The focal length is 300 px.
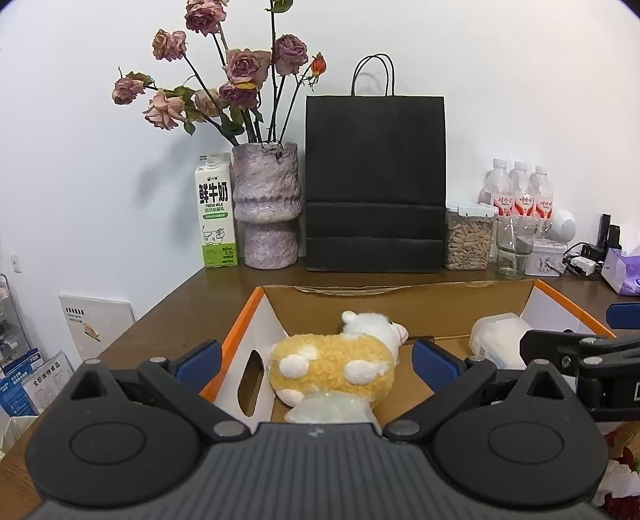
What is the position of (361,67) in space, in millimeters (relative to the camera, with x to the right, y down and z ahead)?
(92, -423, 524)

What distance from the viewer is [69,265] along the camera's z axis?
782 millimetres

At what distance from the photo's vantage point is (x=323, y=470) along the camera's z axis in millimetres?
47

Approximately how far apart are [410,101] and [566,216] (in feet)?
1.515

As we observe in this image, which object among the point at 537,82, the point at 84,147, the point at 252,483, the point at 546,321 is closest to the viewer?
the point at 252,483

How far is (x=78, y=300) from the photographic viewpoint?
0.813 metres

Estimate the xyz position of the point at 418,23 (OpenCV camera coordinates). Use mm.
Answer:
(222, -543, 472)

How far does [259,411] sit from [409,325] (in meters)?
0.188

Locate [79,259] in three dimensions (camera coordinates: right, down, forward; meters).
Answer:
(-0.801, -0.029, 0.767)

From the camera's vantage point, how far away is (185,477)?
0.135 ft

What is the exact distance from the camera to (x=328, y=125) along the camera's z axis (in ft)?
1.604

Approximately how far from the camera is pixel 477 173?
574 mm

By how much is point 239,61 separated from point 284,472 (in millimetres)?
483

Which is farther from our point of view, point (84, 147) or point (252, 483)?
point (84, 147)

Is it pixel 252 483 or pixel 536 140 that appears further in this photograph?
pixel 536 140

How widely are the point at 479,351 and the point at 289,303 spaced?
0.206 meters

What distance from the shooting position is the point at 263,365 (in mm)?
244

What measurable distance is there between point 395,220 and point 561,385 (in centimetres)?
47.3

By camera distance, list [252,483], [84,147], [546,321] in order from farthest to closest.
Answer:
1. [84,147]
2. [546,321]
3. [252,483]

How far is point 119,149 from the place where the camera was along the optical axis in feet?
2.095

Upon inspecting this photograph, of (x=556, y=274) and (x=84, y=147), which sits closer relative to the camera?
(x=556, y=274)

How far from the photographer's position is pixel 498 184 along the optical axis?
1.752ft

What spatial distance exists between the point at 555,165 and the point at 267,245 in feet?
2.341
